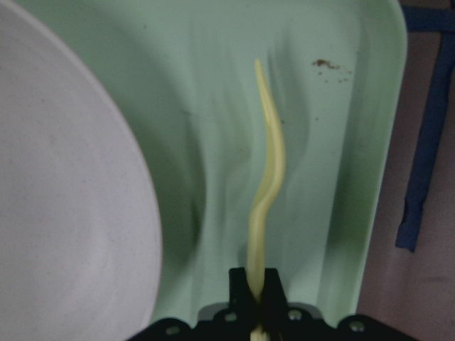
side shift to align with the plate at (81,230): 3.2 inches left
